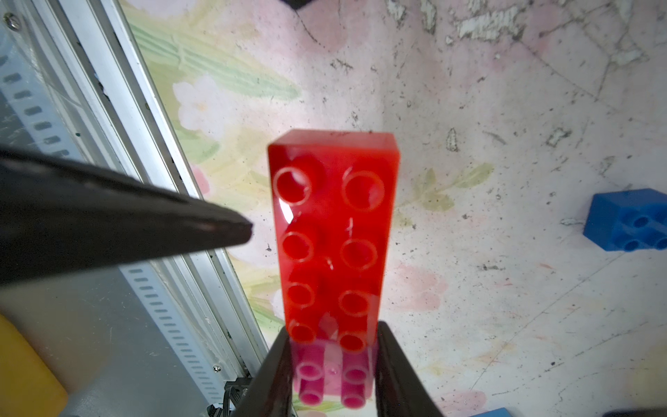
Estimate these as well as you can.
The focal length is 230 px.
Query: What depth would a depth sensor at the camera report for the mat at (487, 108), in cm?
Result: Around 14.8 centimetres
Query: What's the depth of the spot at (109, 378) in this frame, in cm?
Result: Around 36.0 centimetres
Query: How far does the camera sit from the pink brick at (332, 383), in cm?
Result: Around 8.7 centimetres
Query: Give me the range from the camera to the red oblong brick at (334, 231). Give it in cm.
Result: Around 6.6 centimetres
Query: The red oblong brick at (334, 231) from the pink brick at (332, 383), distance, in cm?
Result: Around 5.8 centimetres
